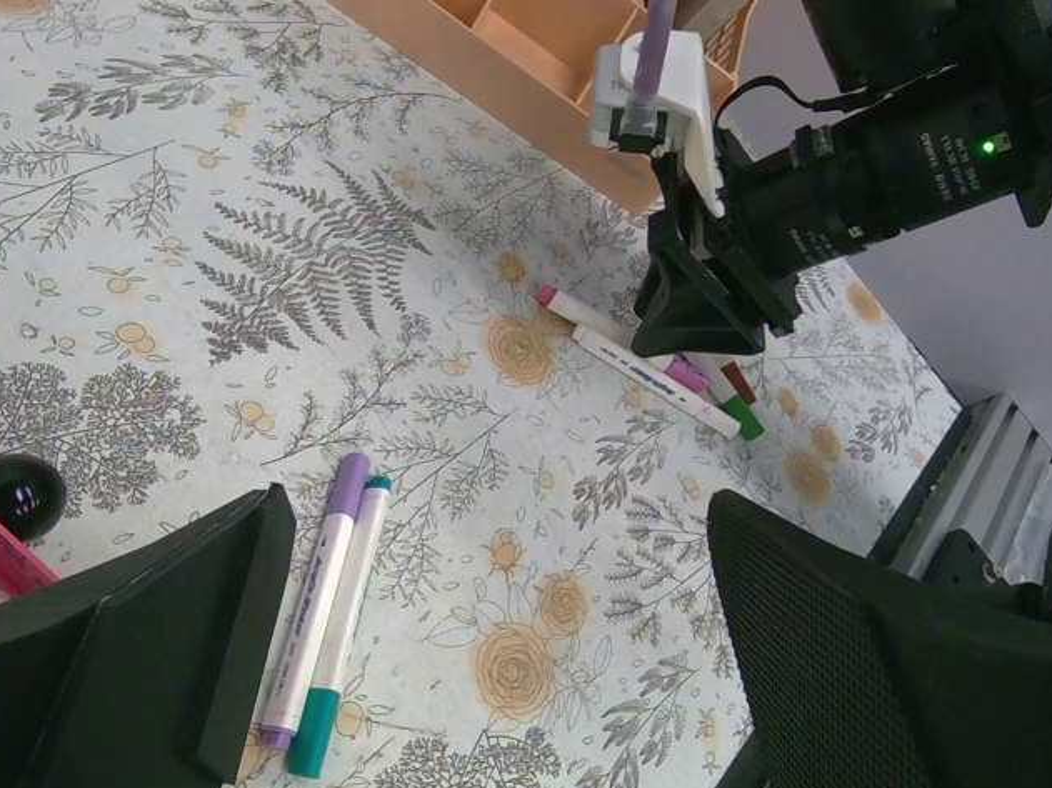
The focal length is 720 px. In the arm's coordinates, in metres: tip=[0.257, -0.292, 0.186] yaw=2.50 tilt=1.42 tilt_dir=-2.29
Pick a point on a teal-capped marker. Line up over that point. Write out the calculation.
Teal-capped marker: at (327, 682)
Where the gripper would land: (301, 645)
Error right in the image ≈ 0.011 m
Error up in the image ≈ -0.013 m
Image right, in the arm's axes = (cos(yaw), sin(yaw)) = (cos(2.50), sin(2.50)) = (-0.801, 0.598)
Image up, in the arm's axes = (-sin(yaw), cos(yaw)) = (-0.598, -0.801)
Move = error right × image right + error up × image up = 0.011 × (-0.801, 0.598) + (-0.013) × (-0.598, -0.801) = (-0.001, 0.017) m
Target = tip + move = (0.257, -0.292) + (-0.001, 0.017) = (0.256, -0.275) m
Length of the move = √((-0.001)² + 0.017²) = 0.017 m
Lined up to begin with (within 0.02 m)? 0.017 < 0.02, so yes
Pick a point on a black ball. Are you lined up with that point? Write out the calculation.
Black ball: at (14, 482)
Where the gripper would land: (301, 645)
Error right in the image ≈ -0.106 m
Error up in the image ≈ 0.037 m
Image right, in the arm's axes = (cos(yaw), sin(yaw)) = (cos(2.50), sin(2.50)) = (-0.801, 0.598)
Image up, in the arm's axes = (-sin(yaw), cos(yaw)) = (-0.598, -0.801)
Move = error right × image right + error up × image up = -0.106 × (-0.801, 0.598) + 0.037 × (-0.598, -0.801) = (0.063, -0.093) m
Target = tip + move = (0.257, -0.292) + (0.063, -0.093) = (0.320, -0.385) m
Length of the move = √(0.063² + (-0.093)²) = 0.112 m
Lined up (within 0.02 m)? 0.112 ≥ 0.02, so no
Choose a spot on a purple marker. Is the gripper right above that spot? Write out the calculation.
Purple marker: at (342, 508)
Where the gripper would land: (301, 645)
Error right in the image ≈ 0.008 m
Error up in the image ≈ 0.057 m
Image right, in the arm's axes = (cos(yaw), sin(yaw)) = (cos(2.50), sin(2.50)) = (-0.801, 0.598)
Image up, in the arm's axes = (-sin(yaw), cos(yaw)) = (-0.598, -0.801)
Move = error right × image right + error up × image up = 0.008 × (-0.801, 0.598) + 0.057 × (-0.598, -0.801) = (-0.040, -0.041) m
Target = tip + move = (0.257, -0.292) + (-0.040, -0.041) = (0.217, -0.333) m
Length of the move = √((-0.040)² + (-0.041)²) = 0.057 m
Lined up (within 0.02 m)? 0.057 ≥ 0.02, so no
